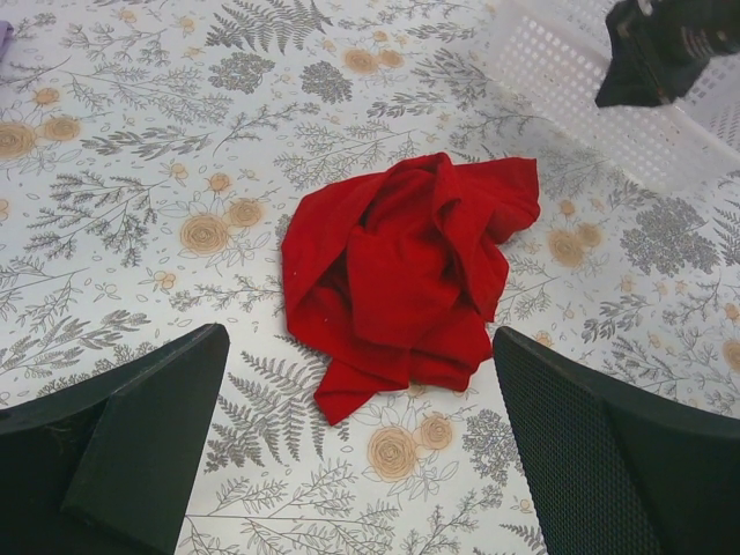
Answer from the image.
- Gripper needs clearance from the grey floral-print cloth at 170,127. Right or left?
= right
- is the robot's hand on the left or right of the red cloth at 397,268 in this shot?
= left
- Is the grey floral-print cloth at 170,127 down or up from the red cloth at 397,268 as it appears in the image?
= up
